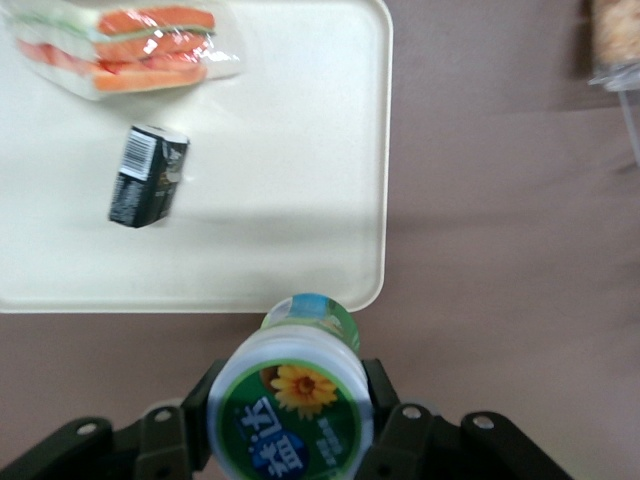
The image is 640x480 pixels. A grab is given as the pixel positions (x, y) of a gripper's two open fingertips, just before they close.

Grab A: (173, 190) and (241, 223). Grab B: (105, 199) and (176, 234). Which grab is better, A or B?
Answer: B

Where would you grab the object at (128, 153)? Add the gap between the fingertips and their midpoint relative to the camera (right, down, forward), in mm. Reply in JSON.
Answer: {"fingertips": [[113, 156], [196, 190]], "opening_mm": 69, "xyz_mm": [-136, -54, 307]}

